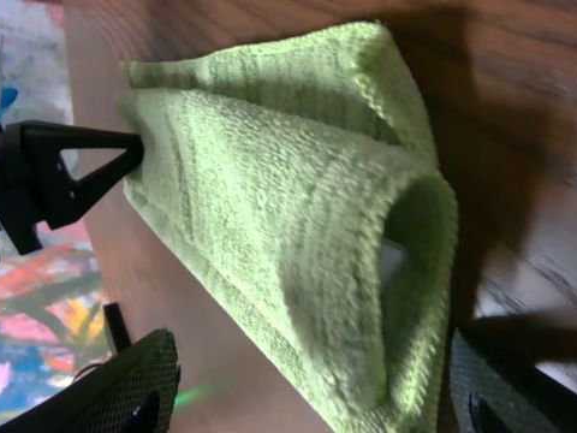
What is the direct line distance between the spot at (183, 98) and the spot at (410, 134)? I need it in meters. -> Close to 0.125 meters.
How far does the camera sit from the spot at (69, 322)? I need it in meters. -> Somewhere near 1.351 meters.
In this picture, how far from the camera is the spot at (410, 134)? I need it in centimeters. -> Roughly 9.0 centimeters.
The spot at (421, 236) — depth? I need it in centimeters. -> Looks like 8.9 centimeters.
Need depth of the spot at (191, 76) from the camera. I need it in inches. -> Close to 8.2 inches.
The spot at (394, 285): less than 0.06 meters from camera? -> no
